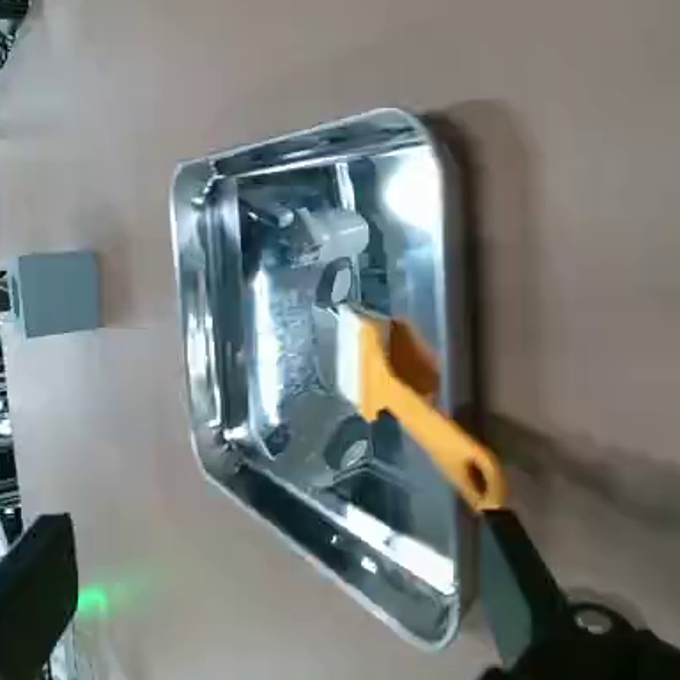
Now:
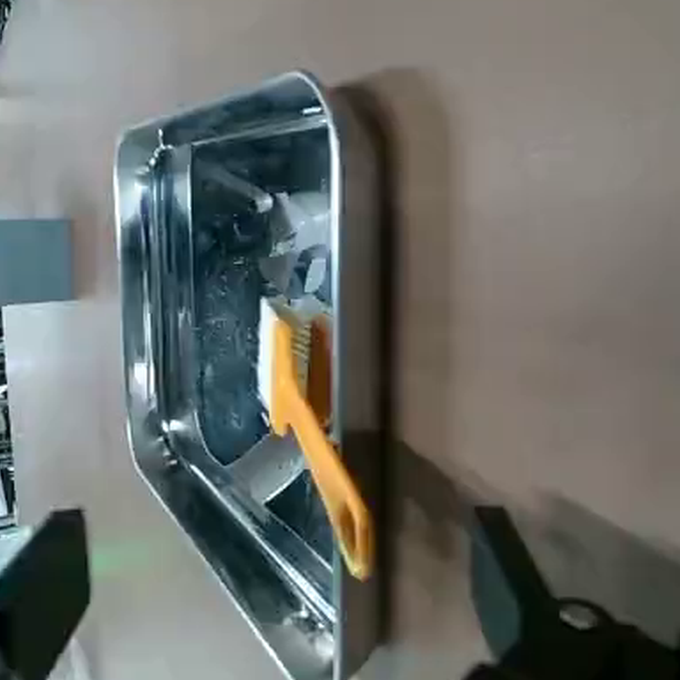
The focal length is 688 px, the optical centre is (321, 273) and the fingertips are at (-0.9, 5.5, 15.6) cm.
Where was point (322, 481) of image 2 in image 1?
[433, 447]
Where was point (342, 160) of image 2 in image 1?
[440, 177]
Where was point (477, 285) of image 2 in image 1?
[565, 276]
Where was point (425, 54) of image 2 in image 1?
[504, 87]
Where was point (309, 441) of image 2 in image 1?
[414, 416]
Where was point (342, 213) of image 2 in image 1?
[443, 221]
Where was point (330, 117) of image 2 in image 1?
[425, 140]
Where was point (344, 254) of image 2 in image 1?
[445, 255]
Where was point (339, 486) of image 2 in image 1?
[458, 445]
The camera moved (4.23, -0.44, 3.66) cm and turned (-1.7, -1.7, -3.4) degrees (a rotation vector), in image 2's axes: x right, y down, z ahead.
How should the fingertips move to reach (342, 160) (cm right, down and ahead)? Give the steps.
Same point in image 1: (440, 177)
Lens distortion: small
With the camera's turn undone = (440, 177) rotated by (1.7, 1.7, 3.4) degrees = (468, 163)
Disparity in x = 468 - 342 = 126 px
Pixels from centre = 468 - 321 = 147 px
Depth = (focal length · move right - pixels from centre · move ahead) / disparity = (688 · 4.23 - 147 · 3.66) / 126 = (2910.24 - 538.02) / 126 = 2372.22 / 126 = 18.8 cm
Right of the camera = (x - centre x) · depth / focal length = (342 - 321) · 18.8 / 688 = 0.6 cm
Down from the camera = (y - centre y) · depth / focal length = (160 - 273) · 18.8 / 688 = -3.1 cm
From the fingertips = (right, down, depth) - fingertips = (0.6, -3.1, 18.8) - (-0.9, 5.5, 15.6) = (1.5, -8.6, 3.2) cm
Between the fingers? no
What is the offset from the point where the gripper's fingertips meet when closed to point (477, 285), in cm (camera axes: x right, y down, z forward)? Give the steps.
Same point in image 1: (565, 276)
Lens distortion: small
With the camera's turn undone = (565, 276) rotated by (1.7, 1.7, 3.4) degrees = (588, 271)
Disparity in x = 588 - 477 = 111 px
Pixels from centre = 588 - 321 = 267 px
Depth = (focal length · move right - pixels from centre · move ahead) / disparity = (688 · 4.23 - 267 · 3.66) / 111 = (2910.24 - 977.22) / 111 = 1933.02 / 111 = 17.4 cm
Right of the camera = (x - centre x) · depth / focal length = (477 - 321) · 17.4 / 688 = 3.9 cm
Down from the camera = (y - centre y) · depth / focal length = (285 - 273) · 17.4 / 688 = 0.3 cm
From the fingertips = (right, down, depth) - fingertips = (3.9, 0.3, 17.4) - (-0.9, 5.5, 15.6) = (4.8, -5.2, 1.8) cm
Between the fingers? no
